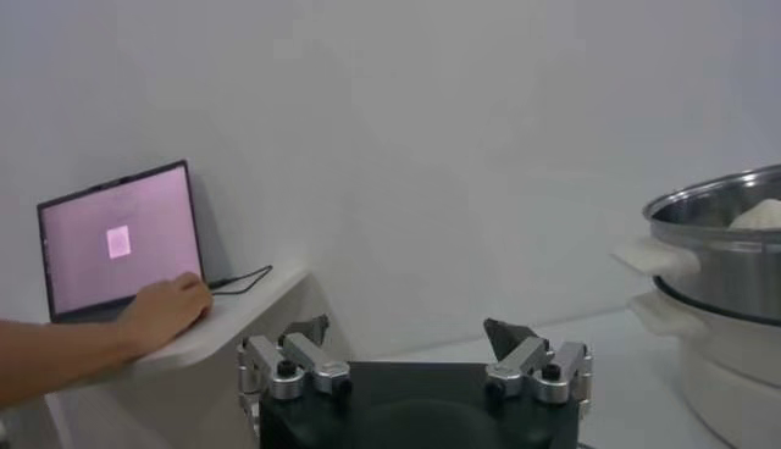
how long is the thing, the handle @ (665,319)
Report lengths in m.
0.071 m or so.

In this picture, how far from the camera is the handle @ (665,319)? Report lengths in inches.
Looks like 14.6 in.

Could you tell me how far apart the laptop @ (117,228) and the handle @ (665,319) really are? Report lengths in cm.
approx 87.6 cm

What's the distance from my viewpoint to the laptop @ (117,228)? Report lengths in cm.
Its depth is about 76.1 cm.

